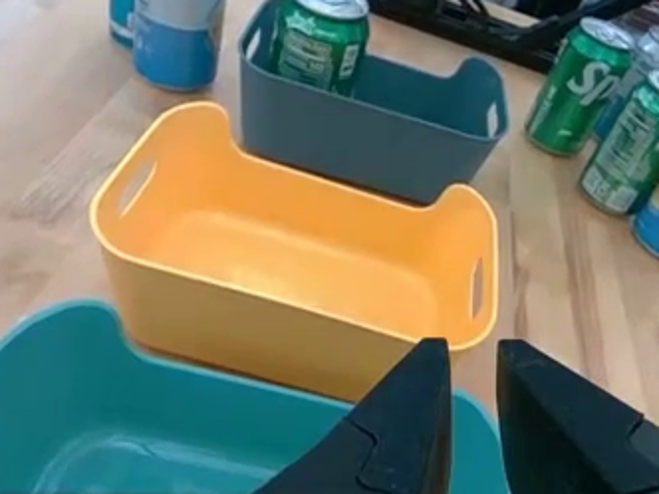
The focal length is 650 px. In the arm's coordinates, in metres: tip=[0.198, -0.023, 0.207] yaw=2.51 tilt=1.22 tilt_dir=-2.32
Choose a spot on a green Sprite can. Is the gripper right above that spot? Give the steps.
Green Sprite can: pixel (324, 12)
Spot straight below the gripper: below the picture
Gap right in the picture: about -0.051 m
Gap up in the picture: about 0.358 m
Picture right, in the arm's axes = (cos(yaw), sin(yaw)) = (cos(2.51), sin(2.51)) = (-0.807, 0.590)
Picture up, in the arm's axes = (-sin(yaw), cos(yaw)) = (-0.590, -0.807)
Move = gap right * picture right + gap up * picture up = -0.051 * (-0.807, 0.590) + 0.358 * (-0.590, -0.807) = (-0.170, -0.319) m
Goal = tip + move = (0.198, -0.023) + (-0.170, -0.319) = (0.028, -0.342) m
Distance to move = sqrt((-0.170)^2 + (-0.319)^2) = 0.361 m
Lined up (within 0.02 m)? 0.361 >= 0.02, so no
